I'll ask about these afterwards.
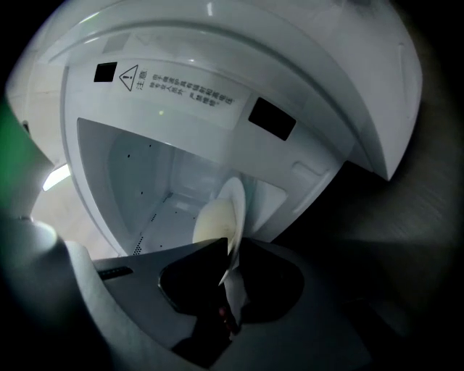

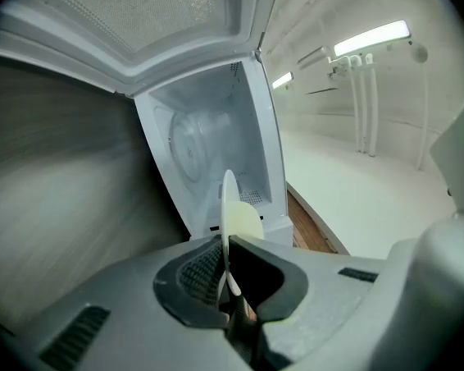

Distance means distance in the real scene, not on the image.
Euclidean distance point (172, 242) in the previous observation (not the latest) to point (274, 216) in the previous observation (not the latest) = 29.1 cm.
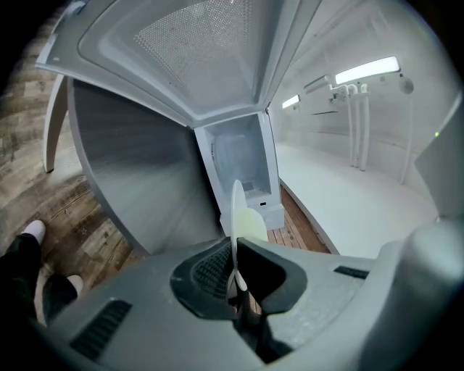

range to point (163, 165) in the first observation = 27.3 cm.
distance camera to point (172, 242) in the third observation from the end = 25.2 cm.
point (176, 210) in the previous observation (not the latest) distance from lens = 28.9 cm.
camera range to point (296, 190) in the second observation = 113.9 cm.
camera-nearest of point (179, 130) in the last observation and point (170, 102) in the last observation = Point (170, 102) in the last observation.
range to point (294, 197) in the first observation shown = 6.9 cm.
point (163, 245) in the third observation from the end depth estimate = 23.4 cm.
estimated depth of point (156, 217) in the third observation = 15.0 cm.
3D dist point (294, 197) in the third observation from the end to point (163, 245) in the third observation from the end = 31.5 cm.
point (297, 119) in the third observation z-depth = 314.0 cm.
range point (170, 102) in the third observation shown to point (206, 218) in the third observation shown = 31.4 cm.
